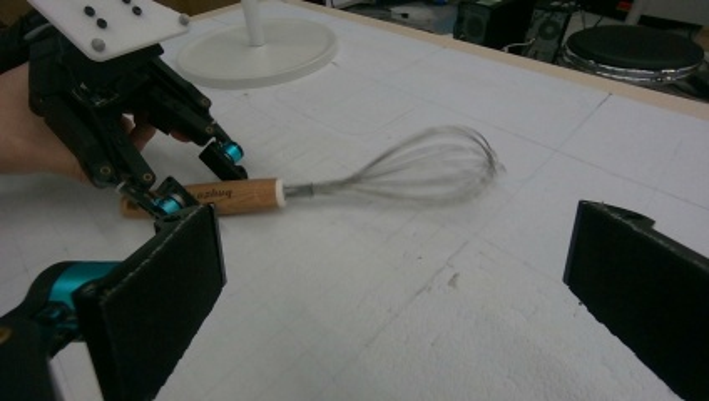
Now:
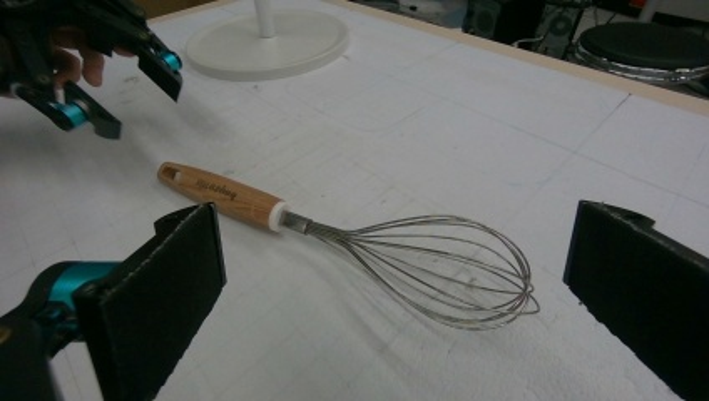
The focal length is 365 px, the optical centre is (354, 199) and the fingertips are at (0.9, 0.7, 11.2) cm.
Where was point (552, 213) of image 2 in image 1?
[534, 209]
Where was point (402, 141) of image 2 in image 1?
[388, 143]
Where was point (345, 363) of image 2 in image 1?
[331, 358]
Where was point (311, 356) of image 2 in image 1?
[299, 352]
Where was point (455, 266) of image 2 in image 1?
[439, 262]
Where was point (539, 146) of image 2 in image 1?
[522, 145]
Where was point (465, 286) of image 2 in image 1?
[449, 281]
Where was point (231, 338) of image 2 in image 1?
[221, 336]
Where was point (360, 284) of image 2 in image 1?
[346, 283]
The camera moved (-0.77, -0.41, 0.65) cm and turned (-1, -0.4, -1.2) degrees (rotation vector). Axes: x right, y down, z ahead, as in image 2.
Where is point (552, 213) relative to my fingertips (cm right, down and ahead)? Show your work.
Same point in image 1: (534, 209)
Lens distortion: small, but the point shifts too little to triangulate reliably
Depth by eye ~ 24.5 cm
Right of the camera = (x - centre x) * depth / focal length = (552 - 354) * 24.5 / 365 = 13.3 cm
Down from the camera = (y - centre y) * depth / focal length = (213 - 199) * 24.5 / 365 = 0.9 cm
From the fingertips = (right, down, depth) - fingertips = (13.3, 0.9, 24.5) - (0.9, 0.7, 11.2) = (12.4, 0.2, 13.3) cm
Between the fingers? no
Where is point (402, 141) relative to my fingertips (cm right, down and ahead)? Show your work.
Same point in image 1: (388, 143)
Lens distortion: small
Corrected for the turn = (388, 143) rotated by (1, 0.4, 1.2) degrees = (392, 137)
Shift in x = 392 - 402 = -10 px
Pixels from centre = 392 - 354 = 38 px
Depth = (focal length * move right - pixels from centre * move ahead) / shift = (365 * (-0.77) - 38 * 0.65) / (-10) = (-281.05 - 24.7) / (-10) = -305.75 / (-10) = 30.6 cm
Right of the camera = (x - centre x) * depth / focal length = (402 - 354) * 30.6 / 365 = 4.0 cm
Down from the camera = (y - centre y) * depth / focal length = (141 - 199) * 30.6 / 365 = -4.9 cm
From the fingertips = (right, down, depth) - fingertips = (4.0, -4.9, 30.6) - (0.9, 0.7, 11.2) = (3.1, -5.6, 19.4) cm
Between the fingers? no
